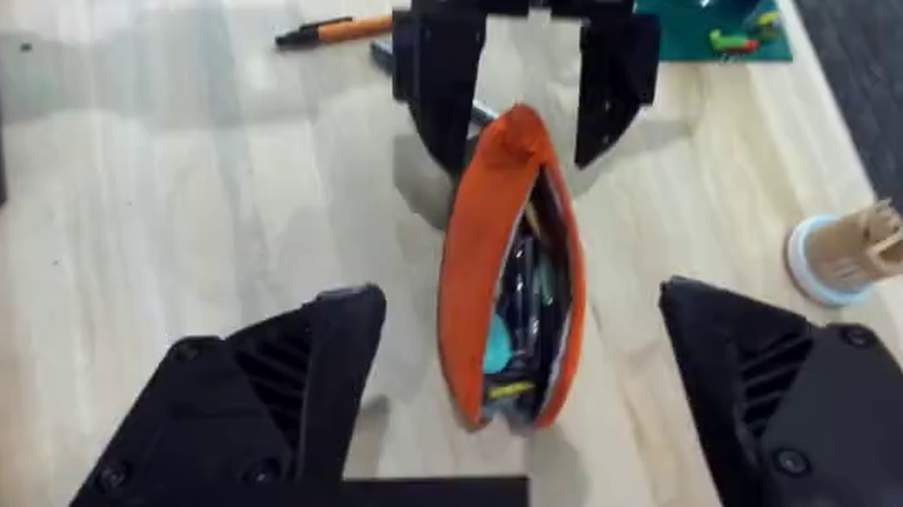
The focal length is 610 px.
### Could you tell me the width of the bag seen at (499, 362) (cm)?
Roughly 9.4 cm.

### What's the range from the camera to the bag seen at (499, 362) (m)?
0.410 m from the camera.

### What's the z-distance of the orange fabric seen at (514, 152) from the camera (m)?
Approximately 0.402 m.

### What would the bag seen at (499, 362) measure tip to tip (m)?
0.224 m end to end.

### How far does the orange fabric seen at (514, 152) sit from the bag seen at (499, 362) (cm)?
They're about 14.1 cm apart.

